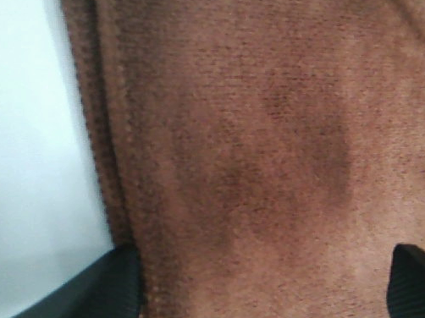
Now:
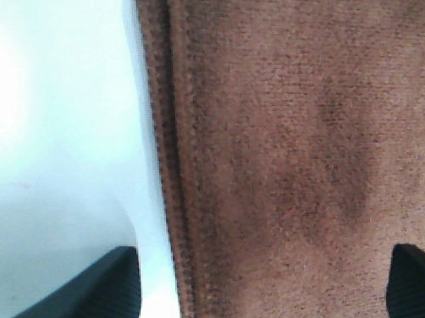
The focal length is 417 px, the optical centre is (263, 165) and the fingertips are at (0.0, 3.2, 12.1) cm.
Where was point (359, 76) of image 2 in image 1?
[303, 68]
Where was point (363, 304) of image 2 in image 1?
[316, 298]
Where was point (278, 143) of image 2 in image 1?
[221, 138]
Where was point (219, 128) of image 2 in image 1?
[158, 123]
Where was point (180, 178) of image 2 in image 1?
[119, 177]
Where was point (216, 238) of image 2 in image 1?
[162, 239]
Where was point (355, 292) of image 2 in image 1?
[307, 286]
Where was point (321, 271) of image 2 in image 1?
[272, 267]
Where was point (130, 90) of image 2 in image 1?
[56, 85]
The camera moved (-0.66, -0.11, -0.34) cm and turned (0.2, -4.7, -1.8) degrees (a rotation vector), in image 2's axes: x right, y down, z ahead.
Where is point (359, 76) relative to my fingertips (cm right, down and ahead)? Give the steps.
Same point in image 1: (303, 68)
Lens distortion: small
Without the rotation = (303, 68) rotated by (-0.2, 4.7, 1.8) degrees = (341, 70)
Parallax in x = 341 - 359 = -18 px
Pixels from centre = 341 - 263 = 78 px
Depth = (focal length · move right - pixels from centre · move ahead) / parallax = (417 · (-0.66) - 78 · (-0.34)) / (-18) = (-275.22 - (-26.52)) / (-18) = -248.7 / (-18) = 13.8 cm
Right of the camera = (x - centre x) · depth / focal length = (359 - 263) · 13.8 / 417 = 3.2 cm
Down from the camera = (y - centre y) · depth / focal length = (76 - 165) · 13.8 / 417 = -2.9 cm
Offset = (right, down, depth) - fingertips = (3.2, -2.9, 13.8) - (0.0, 3.2, 12.1) = (3.2, -6.1, 1.7) cm
If I closed now, would that point be between the fingertips? no
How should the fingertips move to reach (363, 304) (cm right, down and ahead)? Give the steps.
Same point in image 1: (316, 298)
Lens distortion: small
Without the rotation = (316, 298) rotated by (-0.2, 4.7, 1.8) degrees = (347, 304)
Parallax in x = 347 - 363 = -16 px
Pixels from centre = 347 - 263 = 84 px
Depth = (focal length · move right - pixels from centre · move ahead) / parallax = (417 · (-0.66) - 84 · (-0.34)) / (-16) = (-275.22 - (-28.56)) / (-16) = -246.66 / (-16) = 15.4 cm
Right of the camera = (x - centre x) · depth / focal length = (363 - 263) · 15.4 / 417 = 3.7 cm
Down from the camera = (y - centre y) · depth / focal length = (304 - 165) · 15.4 / 417 = 5.1 cm
Offset = (right, down, depth) - fingertips = (3.7, 5.1, 15.4) - (0.0, 3.2, 12.1) = (3.7, 1.9, 3.3) cm
If I closed now, would that point be between the fingertips? no
